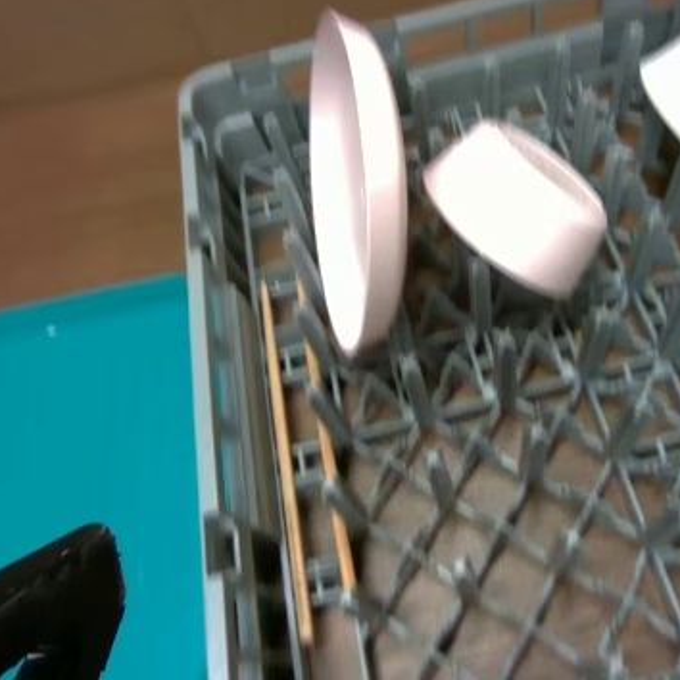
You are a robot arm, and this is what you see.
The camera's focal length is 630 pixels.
What left-right and up-down translation of the end effector aligns it with the dish rack seen at (461, 586), leaving depth alone? Use a full sentence.
For the TCP to aim directly at the dish rack seen at (461, 586), the required in-plane correction is 1.0in to the right and 7.8in down.
Which one is the hand closer to, the wooden chopstick seen at (269, 315) or the white bowl seen at (517, 200)? Use a full sentence.
Comparing the wooden chopstick seen at (269, 315) with the white bowl seen at (517, 200), the fingertips are nearer to the white bowl.
Tell me the along-axis distance from the gripper's tips to the dish rack seen at (461, 586). Use a full sentence.
The forward distance from the fingertips along the gripper's pointing direction to the dish rack seen at (461, 586) is 7.1in.
